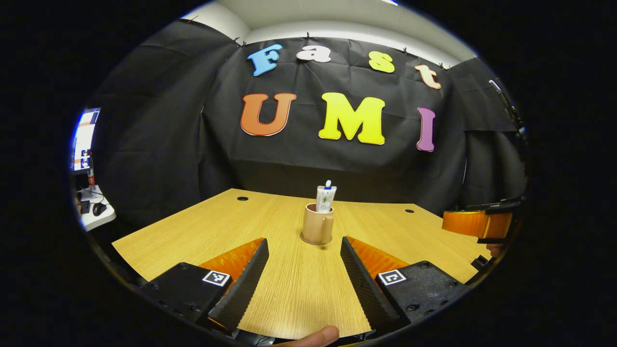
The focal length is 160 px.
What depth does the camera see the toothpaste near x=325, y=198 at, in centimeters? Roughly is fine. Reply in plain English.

The toothpaste near x=325, y=198 lies at roughly 37 centimeters from the camera.

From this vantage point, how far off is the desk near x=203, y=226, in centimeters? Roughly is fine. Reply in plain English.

The desk near x=203, y=226 is at a depth of 34 centimeters.

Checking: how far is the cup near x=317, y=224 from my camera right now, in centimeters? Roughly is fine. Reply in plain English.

The image puts the cup near x=317, y=224 at a depth of 37 centimeters.

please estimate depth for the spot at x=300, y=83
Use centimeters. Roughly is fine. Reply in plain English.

The distance between the lens and the spot at x=300, y=83 is 72 centimeters.

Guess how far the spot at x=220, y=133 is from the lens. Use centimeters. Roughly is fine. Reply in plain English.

The spot at x=220, y=133 lies at roughly 68 centimeters from the camera.

